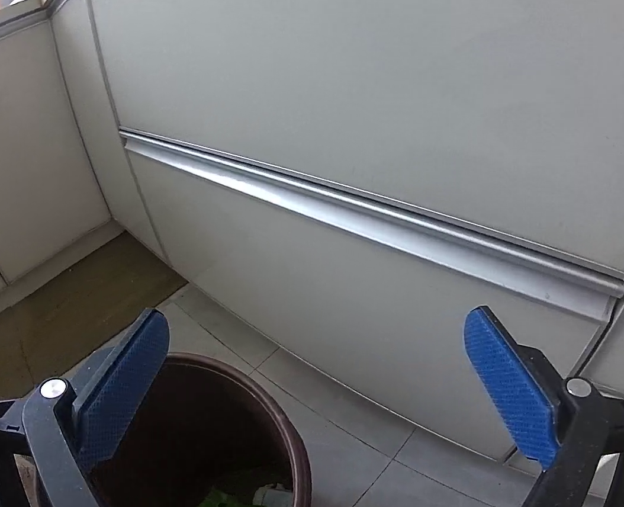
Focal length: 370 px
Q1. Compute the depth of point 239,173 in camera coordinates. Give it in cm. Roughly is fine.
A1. 37

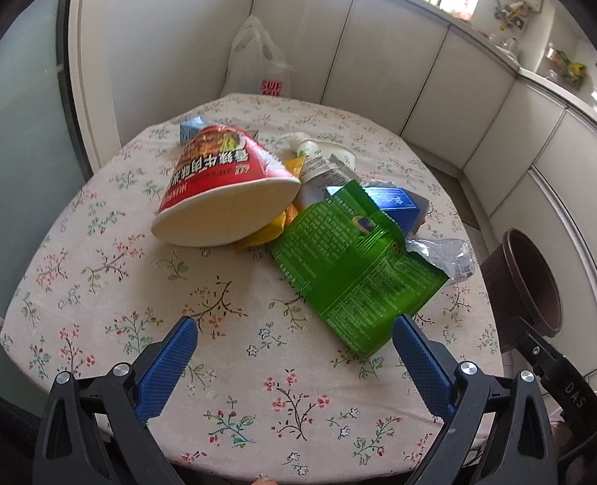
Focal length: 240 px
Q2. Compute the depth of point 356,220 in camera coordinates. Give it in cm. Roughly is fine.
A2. 20

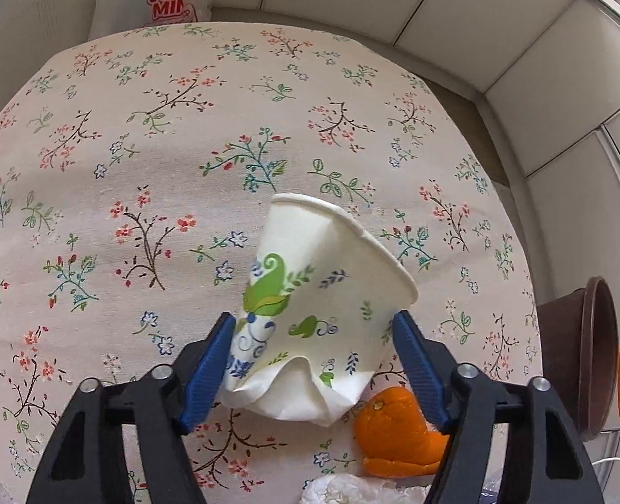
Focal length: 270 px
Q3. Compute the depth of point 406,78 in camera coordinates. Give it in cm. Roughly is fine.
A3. 25

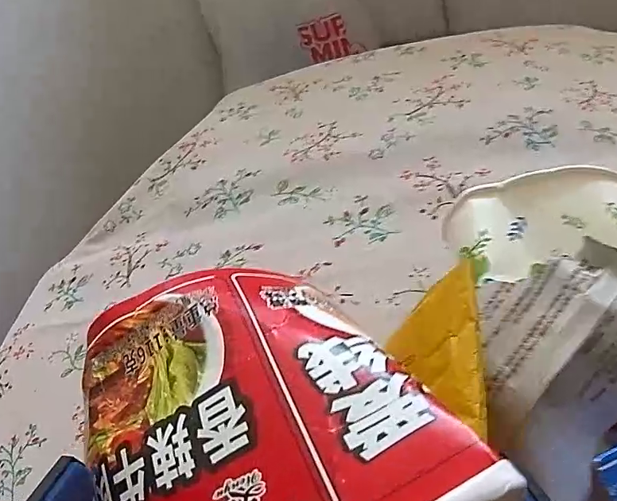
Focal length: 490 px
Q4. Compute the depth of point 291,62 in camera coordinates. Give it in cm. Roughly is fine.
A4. 77

